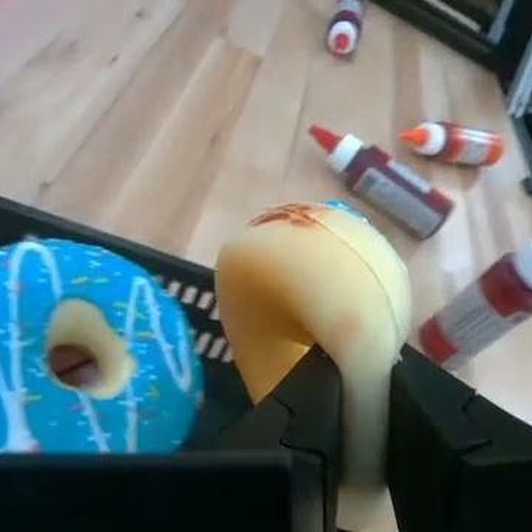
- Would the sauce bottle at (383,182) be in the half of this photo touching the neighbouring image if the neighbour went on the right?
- yes
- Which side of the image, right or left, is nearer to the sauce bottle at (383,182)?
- right
